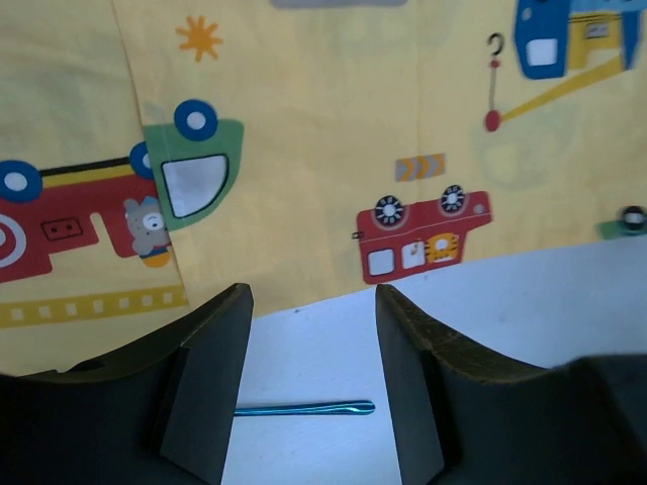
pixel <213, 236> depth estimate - 0.205 m
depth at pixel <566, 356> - 0.369 m
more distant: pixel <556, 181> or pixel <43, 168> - pixel <556, 181>
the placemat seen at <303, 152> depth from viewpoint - 0.209 m
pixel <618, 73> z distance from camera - 0.280 m
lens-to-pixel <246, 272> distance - 0.218 m
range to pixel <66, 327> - 0.191 m
